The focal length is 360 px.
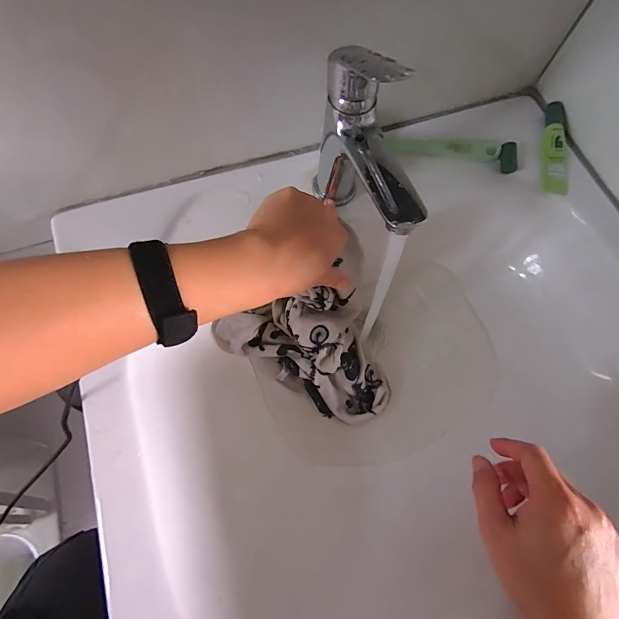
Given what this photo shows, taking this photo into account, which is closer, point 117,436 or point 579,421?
point 117,436

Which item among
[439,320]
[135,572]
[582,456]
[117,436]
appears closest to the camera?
[135,572]

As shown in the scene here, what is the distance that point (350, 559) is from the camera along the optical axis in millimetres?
342

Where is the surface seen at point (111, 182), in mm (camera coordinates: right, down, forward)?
(-204, -131, 359)

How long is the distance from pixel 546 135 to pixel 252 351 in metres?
0.444

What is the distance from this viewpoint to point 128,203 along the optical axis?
1.230 feet

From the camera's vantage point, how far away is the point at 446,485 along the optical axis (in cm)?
40.4

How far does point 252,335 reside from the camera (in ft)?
1.449

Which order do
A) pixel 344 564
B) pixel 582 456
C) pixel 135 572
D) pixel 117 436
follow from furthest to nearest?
pixel 582 456, pixel 344 564, pixel 117 436, pixel 135 572

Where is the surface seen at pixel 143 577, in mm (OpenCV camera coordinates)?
(-126, 202, 268)

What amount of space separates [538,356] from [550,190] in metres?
0.200

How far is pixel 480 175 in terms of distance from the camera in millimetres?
441

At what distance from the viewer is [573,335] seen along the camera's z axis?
0.426 m

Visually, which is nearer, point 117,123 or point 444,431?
point 117,123

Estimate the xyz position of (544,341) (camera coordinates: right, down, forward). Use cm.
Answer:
(29.0, 3.9, 44.7)

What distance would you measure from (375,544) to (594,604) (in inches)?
6.79

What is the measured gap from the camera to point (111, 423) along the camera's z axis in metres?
0.303

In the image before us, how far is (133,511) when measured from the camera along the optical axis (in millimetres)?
280

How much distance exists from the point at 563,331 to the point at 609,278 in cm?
7.5

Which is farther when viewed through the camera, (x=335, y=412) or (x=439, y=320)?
(x=439, y=320)

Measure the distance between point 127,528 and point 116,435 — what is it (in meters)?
0.071

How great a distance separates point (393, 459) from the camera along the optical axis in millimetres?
425

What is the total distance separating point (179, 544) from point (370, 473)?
0.217 metres
